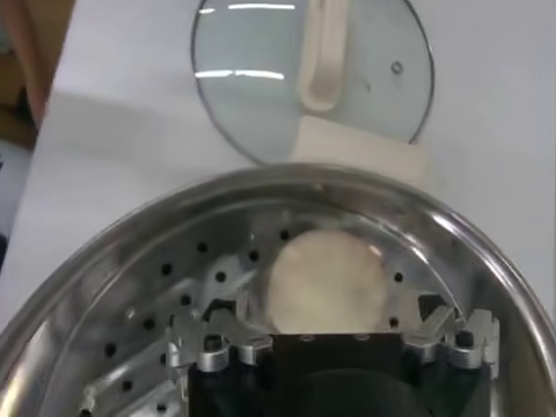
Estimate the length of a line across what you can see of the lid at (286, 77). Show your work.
Real size ≈ 28.0 cm
Edge pixels: (196, 77), (433, 77)
Size in the image = 433 - 196 = 237 px
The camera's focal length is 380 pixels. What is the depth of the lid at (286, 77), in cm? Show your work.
Distance from the camera = focal length × real size / size in the image = 380 × 28.0 / 237 = 44.9 cm
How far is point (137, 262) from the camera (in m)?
0.220
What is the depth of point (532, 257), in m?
0.453
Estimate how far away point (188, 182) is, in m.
0.391
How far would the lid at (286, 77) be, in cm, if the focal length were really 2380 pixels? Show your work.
Distance from the camera = focal length × real size / size in the image = 2380 × 28.0 / 237 = 281.2 cm
